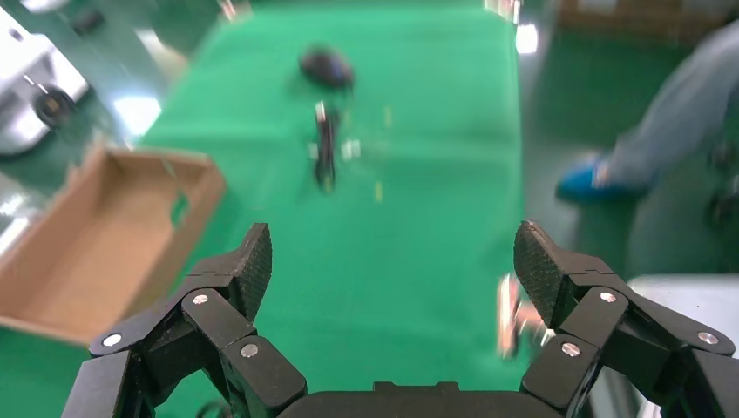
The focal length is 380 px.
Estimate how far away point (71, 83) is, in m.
2.020
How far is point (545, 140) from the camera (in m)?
1.498
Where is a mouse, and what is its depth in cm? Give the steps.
Pixel: (327, 68)
Edge pixels: (300, 59), (354, 77)
Apparent size = √((354 − 300)² + (77 − 59)²) = 57 px
Real size ≈ 9.2 cm
Distance from the camera = focal length × real size ÷ apparent size = 380 × 9.2 ÷ 57 = 61.3 cm
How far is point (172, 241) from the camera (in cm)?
44.2
